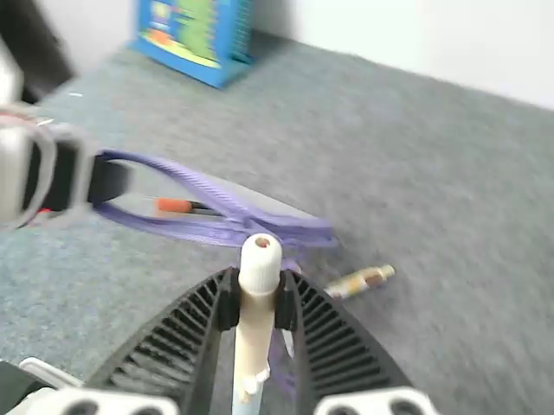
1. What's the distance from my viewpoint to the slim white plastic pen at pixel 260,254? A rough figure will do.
12 centimetres
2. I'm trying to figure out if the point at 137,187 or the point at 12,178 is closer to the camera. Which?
the point at 12,178
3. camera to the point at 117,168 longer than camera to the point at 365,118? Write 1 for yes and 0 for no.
0
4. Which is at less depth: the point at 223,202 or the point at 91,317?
the point at 223,202
